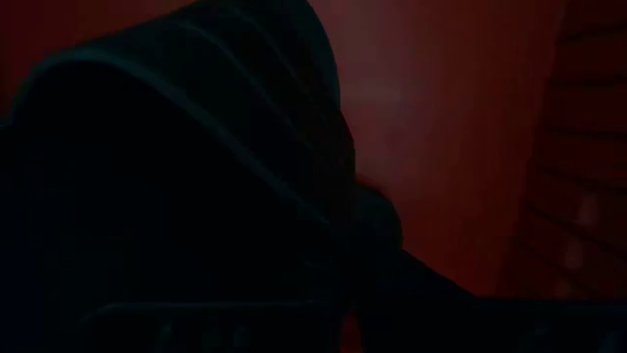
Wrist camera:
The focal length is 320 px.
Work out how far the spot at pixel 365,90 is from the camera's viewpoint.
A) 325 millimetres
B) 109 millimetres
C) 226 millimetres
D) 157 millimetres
C) 226 millimetres
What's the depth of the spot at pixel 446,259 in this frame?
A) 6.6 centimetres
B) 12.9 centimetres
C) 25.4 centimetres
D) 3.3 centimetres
C) 25.4 centimetres
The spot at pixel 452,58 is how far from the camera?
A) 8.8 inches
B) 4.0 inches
A) 8.8 inches
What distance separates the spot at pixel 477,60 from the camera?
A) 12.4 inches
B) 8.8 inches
B) 8.8 inches
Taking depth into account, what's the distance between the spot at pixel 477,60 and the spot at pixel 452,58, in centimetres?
1.9 centimetres
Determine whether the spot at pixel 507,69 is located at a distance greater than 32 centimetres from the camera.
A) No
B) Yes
A) No
